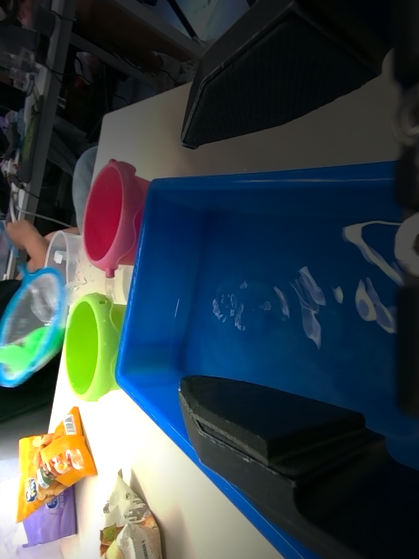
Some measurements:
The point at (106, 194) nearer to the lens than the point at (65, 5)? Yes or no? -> Yes.
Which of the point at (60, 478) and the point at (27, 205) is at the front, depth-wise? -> The point at (60, 478).
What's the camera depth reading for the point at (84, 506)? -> 55.1 cm.
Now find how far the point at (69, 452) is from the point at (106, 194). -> 40.5 cm.
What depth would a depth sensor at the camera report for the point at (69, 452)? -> 53.2 cm.
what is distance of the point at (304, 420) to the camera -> 6.5 cm.
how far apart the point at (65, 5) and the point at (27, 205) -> 59.4 cm.
